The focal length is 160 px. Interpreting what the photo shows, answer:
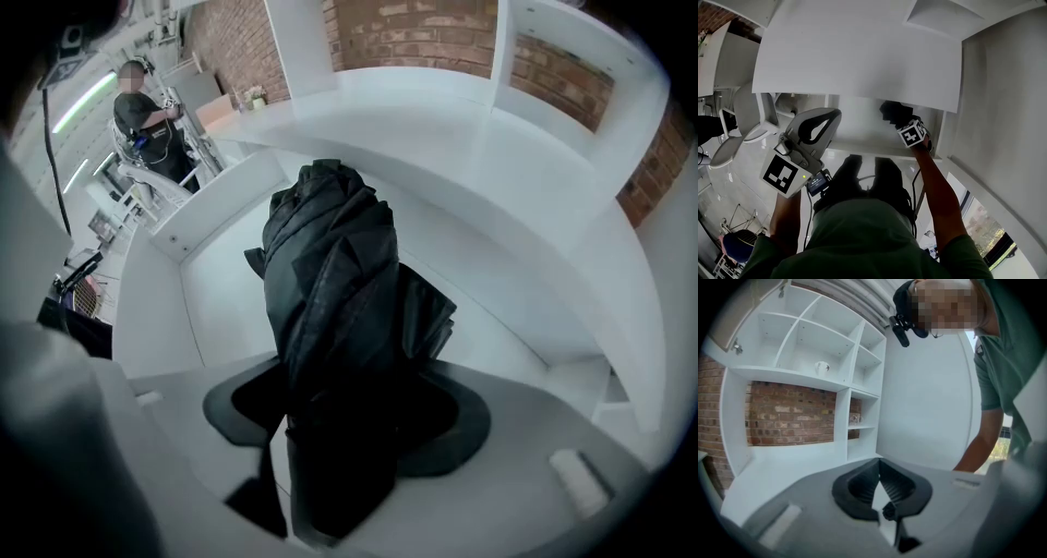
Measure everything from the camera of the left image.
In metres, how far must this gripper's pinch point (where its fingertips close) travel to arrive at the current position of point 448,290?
0.133

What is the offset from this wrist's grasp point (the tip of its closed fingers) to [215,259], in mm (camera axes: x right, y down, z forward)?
(-208, -77, 126)

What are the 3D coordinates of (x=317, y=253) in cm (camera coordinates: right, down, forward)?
(-1.3, -1.0, 7.9)

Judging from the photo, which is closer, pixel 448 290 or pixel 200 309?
pixel 448 290

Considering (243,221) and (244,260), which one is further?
(243,221)

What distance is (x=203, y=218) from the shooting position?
0.240 metres

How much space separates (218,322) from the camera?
18.3 cm

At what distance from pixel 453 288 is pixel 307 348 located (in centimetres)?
16.2

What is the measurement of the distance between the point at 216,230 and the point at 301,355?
32.3 cm

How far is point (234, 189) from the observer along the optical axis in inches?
9.91

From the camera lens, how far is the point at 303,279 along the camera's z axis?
0.077 meters

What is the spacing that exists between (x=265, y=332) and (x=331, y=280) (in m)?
0.143

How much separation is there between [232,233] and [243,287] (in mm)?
124

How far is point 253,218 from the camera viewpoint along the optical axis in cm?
26.3

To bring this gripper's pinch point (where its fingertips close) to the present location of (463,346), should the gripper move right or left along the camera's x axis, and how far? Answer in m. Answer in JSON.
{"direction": "right", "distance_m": 0.123}

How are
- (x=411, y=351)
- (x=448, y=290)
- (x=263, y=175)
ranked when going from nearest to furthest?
(x=411, y=351) < (x=448, y=290) < (x=263, y=175)

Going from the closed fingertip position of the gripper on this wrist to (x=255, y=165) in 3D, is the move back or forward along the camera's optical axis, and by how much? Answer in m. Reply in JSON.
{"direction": "forward", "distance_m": 0.145}

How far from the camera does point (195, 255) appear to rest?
0.246 metres

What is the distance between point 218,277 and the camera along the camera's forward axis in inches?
8.49

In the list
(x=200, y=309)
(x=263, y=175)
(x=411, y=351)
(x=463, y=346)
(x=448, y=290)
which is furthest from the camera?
(x=263, y=175)

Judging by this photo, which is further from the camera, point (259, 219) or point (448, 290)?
point (259, 219)

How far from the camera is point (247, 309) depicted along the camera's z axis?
0.185 m

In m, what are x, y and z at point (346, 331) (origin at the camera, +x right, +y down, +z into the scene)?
(0.000, 0.025, 0.071)

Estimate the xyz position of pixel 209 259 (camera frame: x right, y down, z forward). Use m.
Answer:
(-0.229, -0.025, 0.234)

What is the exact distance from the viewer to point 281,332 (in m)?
0.078

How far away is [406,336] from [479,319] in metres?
0.125

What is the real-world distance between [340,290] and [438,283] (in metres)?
0.138
